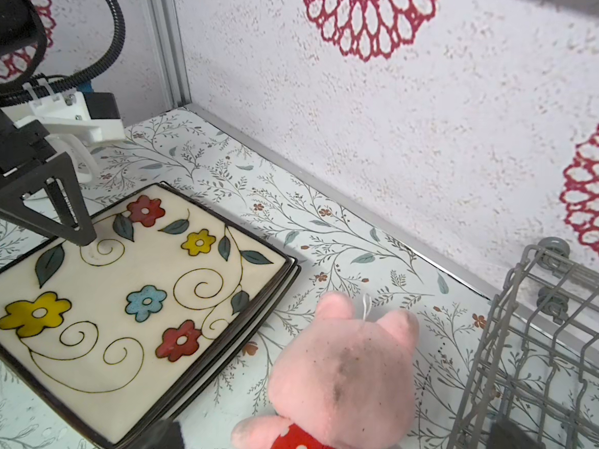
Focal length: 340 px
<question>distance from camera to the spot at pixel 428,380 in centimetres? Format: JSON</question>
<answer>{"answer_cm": 31.7}</answer>
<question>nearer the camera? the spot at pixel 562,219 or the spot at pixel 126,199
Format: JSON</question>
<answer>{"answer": "spot at pixel 562,219"}</answer>
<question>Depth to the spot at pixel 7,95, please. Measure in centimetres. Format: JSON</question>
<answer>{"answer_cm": 34.5}</answer>
